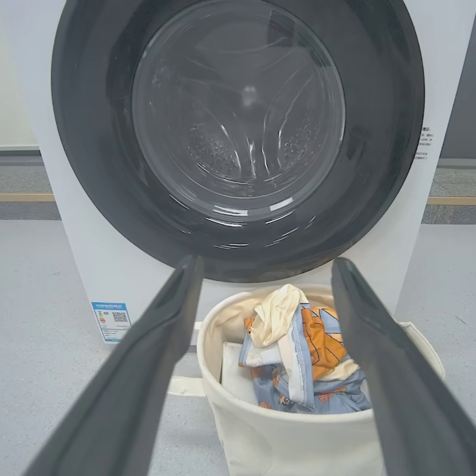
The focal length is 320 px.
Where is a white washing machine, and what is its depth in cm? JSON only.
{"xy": [236, 114], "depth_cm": 51.2}
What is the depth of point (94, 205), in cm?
55.0
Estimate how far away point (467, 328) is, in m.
0.873
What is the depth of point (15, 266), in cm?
105.7
